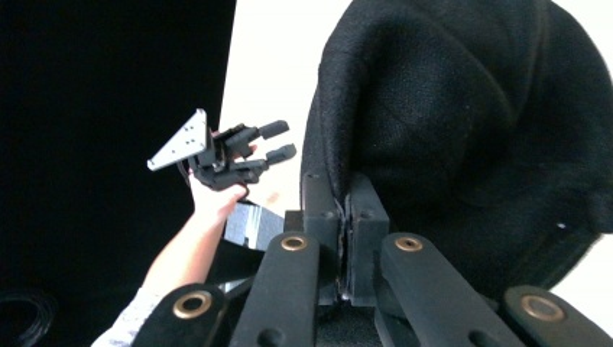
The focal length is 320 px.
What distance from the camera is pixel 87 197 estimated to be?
1079 mm

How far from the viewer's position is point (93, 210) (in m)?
1.105

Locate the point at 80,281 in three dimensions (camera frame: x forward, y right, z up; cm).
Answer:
(115.2, -83.4, -39.9)

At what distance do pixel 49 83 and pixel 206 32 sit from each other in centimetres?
52.4

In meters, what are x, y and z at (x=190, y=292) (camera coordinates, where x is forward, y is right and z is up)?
(0.057, -0.021, -0.022)

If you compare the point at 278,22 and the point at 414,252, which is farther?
the point at 278,22

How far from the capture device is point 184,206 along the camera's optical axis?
1.322 m

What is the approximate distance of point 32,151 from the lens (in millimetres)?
943

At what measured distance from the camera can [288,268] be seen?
0.063 m

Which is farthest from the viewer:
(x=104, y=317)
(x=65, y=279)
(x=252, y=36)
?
(x=104, y=317)

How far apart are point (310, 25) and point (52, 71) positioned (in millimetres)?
866

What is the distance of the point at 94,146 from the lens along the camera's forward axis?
1.046m

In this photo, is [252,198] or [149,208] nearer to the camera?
[252,198]

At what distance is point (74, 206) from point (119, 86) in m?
0.436

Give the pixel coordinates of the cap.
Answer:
(464, 122)

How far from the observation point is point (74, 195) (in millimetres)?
1051

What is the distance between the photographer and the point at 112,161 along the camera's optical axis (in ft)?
3.590

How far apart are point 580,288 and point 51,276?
1.411m
